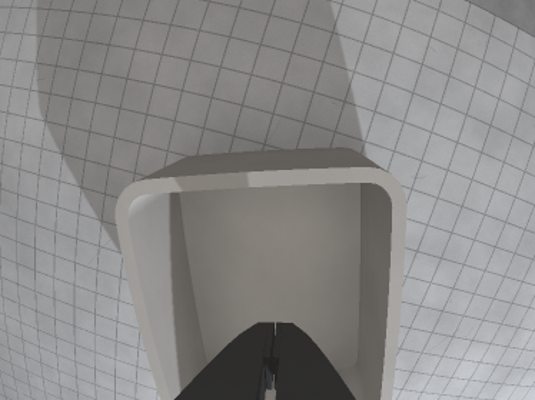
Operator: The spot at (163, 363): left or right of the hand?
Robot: The spot at (163, 363)? left.
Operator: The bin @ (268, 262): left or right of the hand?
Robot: Left, judging by the image.
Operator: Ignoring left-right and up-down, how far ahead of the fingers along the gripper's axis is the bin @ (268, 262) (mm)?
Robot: 91 mm along the approach axis.
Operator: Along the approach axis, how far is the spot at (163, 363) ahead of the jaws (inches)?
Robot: Roughly 0.7 in.
